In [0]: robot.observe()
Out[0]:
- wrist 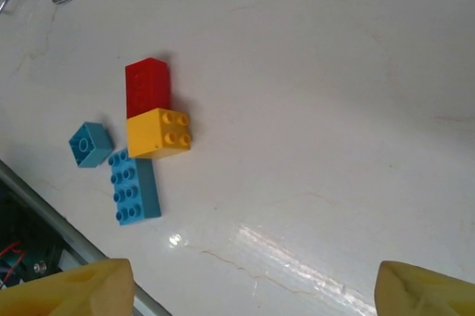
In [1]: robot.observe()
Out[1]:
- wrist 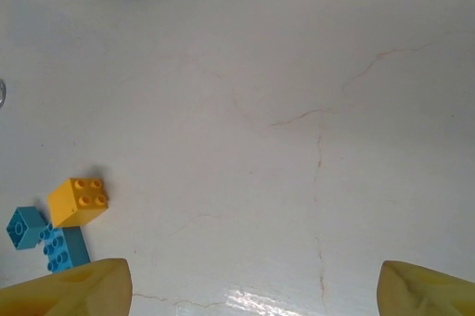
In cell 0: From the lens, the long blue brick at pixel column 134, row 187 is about 30.3 cm away.
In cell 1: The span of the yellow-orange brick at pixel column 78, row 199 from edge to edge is 5.2 cm.
